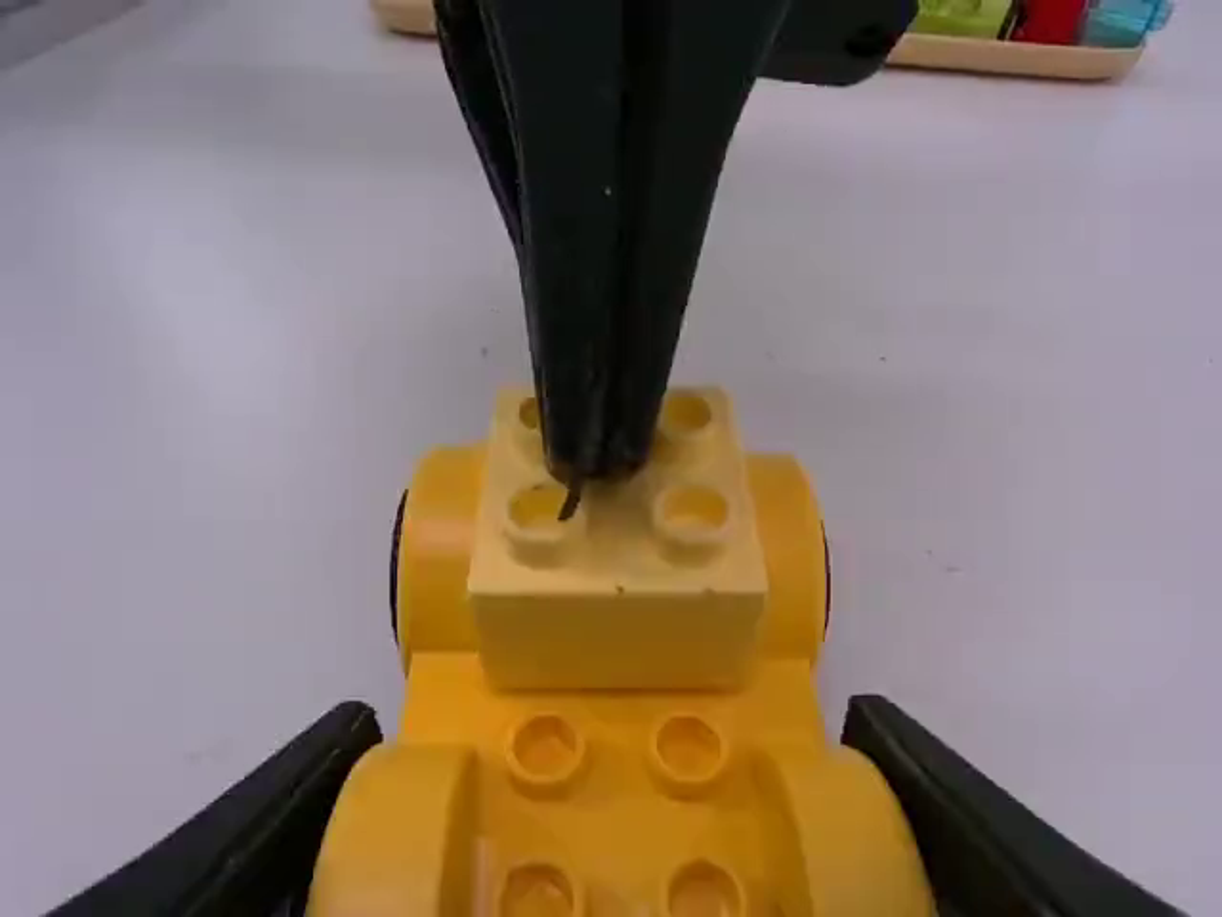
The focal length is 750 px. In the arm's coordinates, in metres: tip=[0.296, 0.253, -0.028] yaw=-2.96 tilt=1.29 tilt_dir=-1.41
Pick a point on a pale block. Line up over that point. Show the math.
Pale block: pixel (615, 637)
Spot straight below the gripper: (618, 742)
Gap right in the image ~ -0.001 m
Gap up in the image ~ 0.004 m
Image right, in the arm's axes = (cos(yaw), sin(yaw)) = (cos(-2.96), sin(-2.96)) = (-0.984, -0.181)
Image up, in the arm's axes = (-sin(yaw), cos(yaw)) = (0.181, -0.984)
Move = gap right * image right + gap up * image up = -0.001 * (-0.984, -0.181) + 0.004 * (0.181, -0.984) = (0.002, -0.004) m
Target = tip + move = (0.296, 0.253) + (0.002, -0.004) = (0.298, 0.249) m
Distance to move = sqrt(0.002**2 + (-0.004)**2) = 0.004 m
Lined up already (within 0.02 m)? 0.004 < 0.02, so yes
